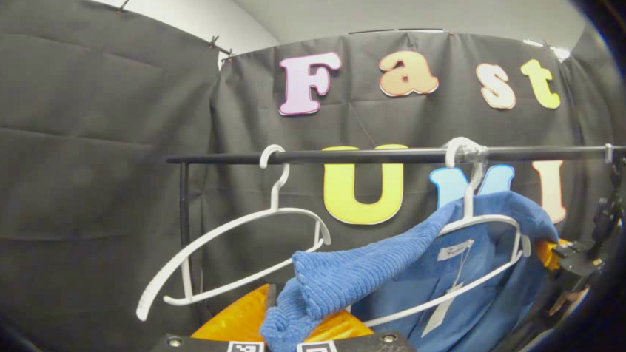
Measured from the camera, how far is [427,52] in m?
0.768

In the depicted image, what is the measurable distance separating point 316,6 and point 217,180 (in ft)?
7.347

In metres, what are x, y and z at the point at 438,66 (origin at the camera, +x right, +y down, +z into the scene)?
(0.524, -0.475, 0.755)

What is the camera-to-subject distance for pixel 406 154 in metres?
0.254

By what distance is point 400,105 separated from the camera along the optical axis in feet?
2.693

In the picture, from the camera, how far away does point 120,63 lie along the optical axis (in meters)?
0.630

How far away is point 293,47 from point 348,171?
704 millimetres

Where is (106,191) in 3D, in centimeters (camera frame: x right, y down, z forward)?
(-75.2, 8.5, 62.5)

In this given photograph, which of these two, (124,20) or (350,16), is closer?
(124,20)

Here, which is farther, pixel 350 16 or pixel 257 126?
pixel 350 16

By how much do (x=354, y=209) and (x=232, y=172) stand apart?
0.538m

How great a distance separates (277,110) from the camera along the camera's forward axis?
96.8cm

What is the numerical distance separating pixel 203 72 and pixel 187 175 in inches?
35.72

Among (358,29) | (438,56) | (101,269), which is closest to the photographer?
(101,269)

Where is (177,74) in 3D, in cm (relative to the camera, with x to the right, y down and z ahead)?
(-63.2, -55.1, 89.2)

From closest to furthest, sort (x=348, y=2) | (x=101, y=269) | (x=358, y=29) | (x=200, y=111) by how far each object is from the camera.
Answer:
(x=101, y=269), (x=200, y=111), (x=348, y=2), (x=358, y=29)

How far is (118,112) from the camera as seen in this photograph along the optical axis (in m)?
0.658

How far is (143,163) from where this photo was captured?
30.14 inches

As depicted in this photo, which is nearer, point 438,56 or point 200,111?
point 438,56

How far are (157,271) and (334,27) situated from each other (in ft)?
9.675

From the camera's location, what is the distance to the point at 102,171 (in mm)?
610

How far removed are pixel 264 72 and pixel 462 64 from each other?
89.2 centimetres

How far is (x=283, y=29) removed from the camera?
2245mm
